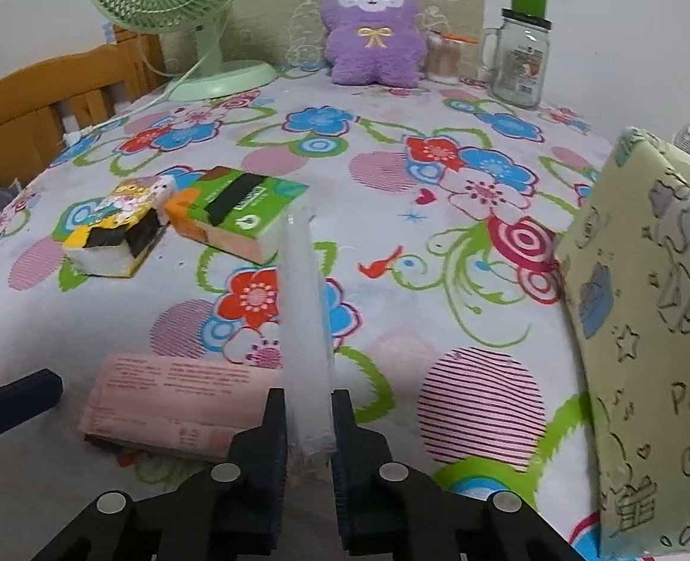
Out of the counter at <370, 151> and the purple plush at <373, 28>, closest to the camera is the counter.
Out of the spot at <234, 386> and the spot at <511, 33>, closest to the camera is the spot at <234, 386>.
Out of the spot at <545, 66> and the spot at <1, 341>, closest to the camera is the spot at <1, 341>.
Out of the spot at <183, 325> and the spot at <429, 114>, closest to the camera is the spot at <183, 325>.
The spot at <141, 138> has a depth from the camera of 13.5 inches.
